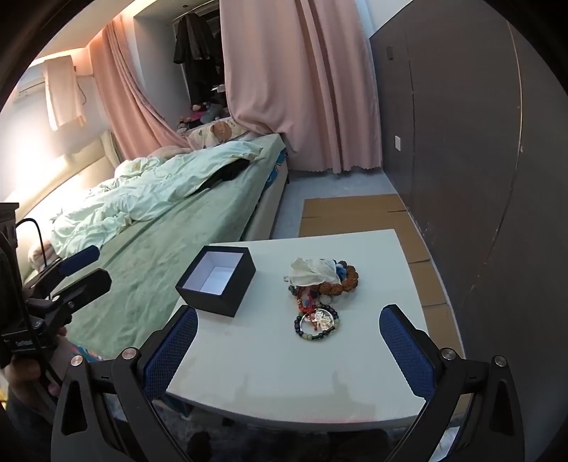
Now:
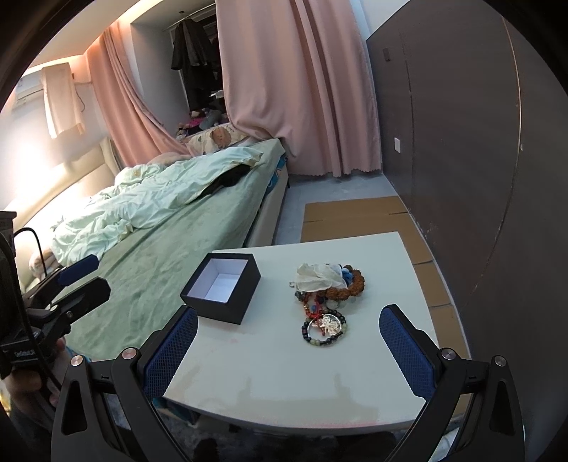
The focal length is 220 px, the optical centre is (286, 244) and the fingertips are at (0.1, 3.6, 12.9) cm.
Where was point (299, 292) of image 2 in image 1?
[293, 286]
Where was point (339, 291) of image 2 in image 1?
[332, 286]
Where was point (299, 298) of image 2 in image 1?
[292, 292]
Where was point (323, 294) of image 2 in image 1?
[317, 289]
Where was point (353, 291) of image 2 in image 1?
[346, 286]
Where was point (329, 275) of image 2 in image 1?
[323, 271]
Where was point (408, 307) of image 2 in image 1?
[407, 307]
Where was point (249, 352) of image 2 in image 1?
[242, 345]
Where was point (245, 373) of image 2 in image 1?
[242, 368]
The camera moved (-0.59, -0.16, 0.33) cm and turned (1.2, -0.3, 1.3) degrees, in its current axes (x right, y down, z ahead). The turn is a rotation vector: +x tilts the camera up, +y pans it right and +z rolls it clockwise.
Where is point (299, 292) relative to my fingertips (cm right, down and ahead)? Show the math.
Match in image 1: (293, 286)
Lens distortion: small
With the camera's turn undone = (293, 286) rotated by (-1.2, 0.3, -1.3) degrees = (295, 291)
Shift in x = 295 - 299 = -4 px, too small to triangulate
Depth ≈ 34.1 cm
Right of the camera ≈ 2.0 cm
Down from the camera ≈ 7.6 cm
Offset = (right, down, depth) - fingertips = (2.0, 7.6, 34.1) - (0.1, 3.6, 12.9) = (1.9, 4.0, 21.2) cm
If I closed now, would that point be between the fingertips? no
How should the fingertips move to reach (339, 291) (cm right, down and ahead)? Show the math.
Match in image 1: (332, 286)
Lens distortion: small
With the camera's turn undone = (332, 286) rotated by (-1.2, 0.3, -1.3) degrees = (334, 290)
Shift in x = 334 - 339 = -5 px, too small to triangulate
Depth ≈ 30.6 cm
Right of the camera ≈ 7.6 cm
Down from the camera ≈ 6.7 cm
Offset = (right, down, depth) - fingertips = (7.6, 6.7, 30.6) - (0.1, 3.6, 12.9) = (7.5, 3.1, 17.7) cm
If I closed now, would that point be between the fingertips? no
